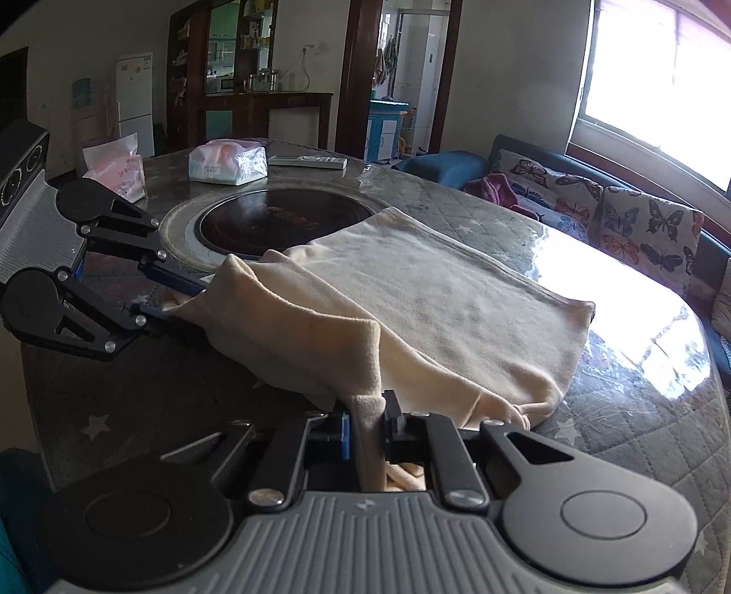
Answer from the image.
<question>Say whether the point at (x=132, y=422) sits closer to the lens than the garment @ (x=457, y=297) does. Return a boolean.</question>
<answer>true</answer>
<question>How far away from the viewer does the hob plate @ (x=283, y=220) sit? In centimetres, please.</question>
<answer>around 41.5 centimetres</answer>
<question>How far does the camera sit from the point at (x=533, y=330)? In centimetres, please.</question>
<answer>around 27.7 centimetres</answer>
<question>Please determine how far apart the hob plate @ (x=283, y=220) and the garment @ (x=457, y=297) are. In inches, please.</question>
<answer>around 9.6 inches</answer>
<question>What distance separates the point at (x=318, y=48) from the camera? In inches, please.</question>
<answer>around 78.7 inches</answer>
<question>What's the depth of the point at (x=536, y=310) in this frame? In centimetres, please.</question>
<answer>around 30.5 centimetres</answer>
